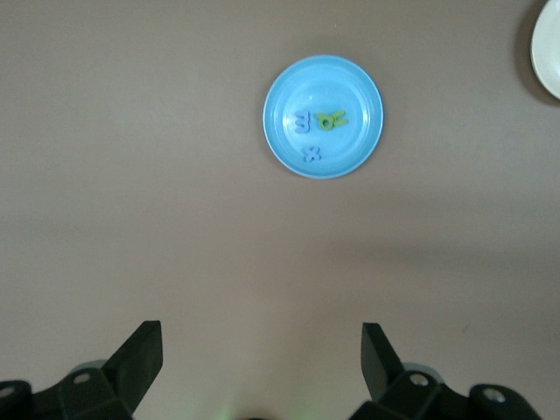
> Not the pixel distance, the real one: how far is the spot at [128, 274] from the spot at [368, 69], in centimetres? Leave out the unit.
58
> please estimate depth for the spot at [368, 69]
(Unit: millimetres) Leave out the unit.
568
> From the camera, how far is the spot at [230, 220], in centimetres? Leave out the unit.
63
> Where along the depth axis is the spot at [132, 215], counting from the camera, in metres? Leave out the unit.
0.64
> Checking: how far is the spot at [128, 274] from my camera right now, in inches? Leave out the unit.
26
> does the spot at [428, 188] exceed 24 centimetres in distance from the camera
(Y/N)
Y.
